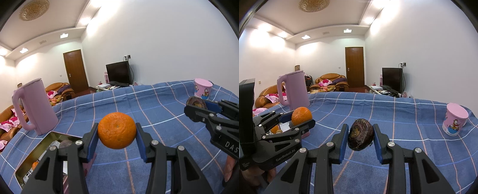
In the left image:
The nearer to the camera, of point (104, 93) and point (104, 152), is point (104, 152).
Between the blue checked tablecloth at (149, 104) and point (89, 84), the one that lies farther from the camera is point (89, 84).
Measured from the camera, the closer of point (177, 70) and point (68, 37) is point (177, 70).
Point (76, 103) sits 38.7 centimeters from the camera.
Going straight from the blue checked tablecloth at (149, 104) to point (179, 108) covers 12.4 centimeters.
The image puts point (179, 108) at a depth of 28.1 centimeters.
